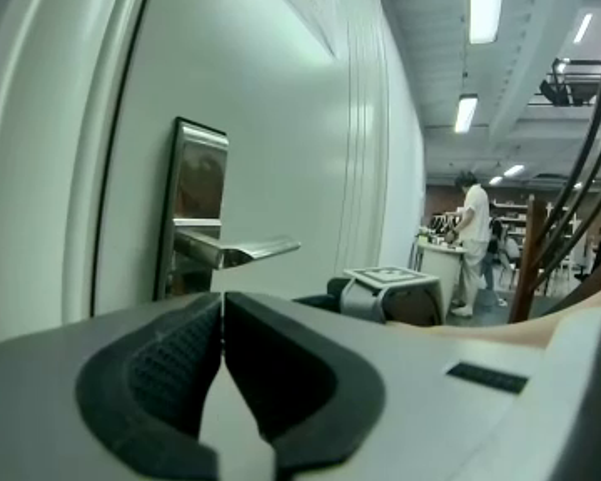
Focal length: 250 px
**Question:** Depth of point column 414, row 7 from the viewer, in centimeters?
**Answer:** Looks like 142.2 cm.

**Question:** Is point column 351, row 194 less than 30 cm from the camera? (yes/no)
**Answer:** no

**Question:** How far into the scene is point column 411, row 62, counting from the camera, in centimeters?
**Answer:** Looks like 219.9 cm.

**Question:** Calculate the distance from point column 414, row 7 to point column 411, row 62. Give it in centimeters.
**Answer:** Best guess: 81.5 cm.

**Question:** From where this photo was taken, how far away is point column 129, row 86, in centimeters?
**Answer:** 14.8 cm.

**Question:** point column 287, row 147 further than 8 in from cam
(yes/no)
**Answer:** yes

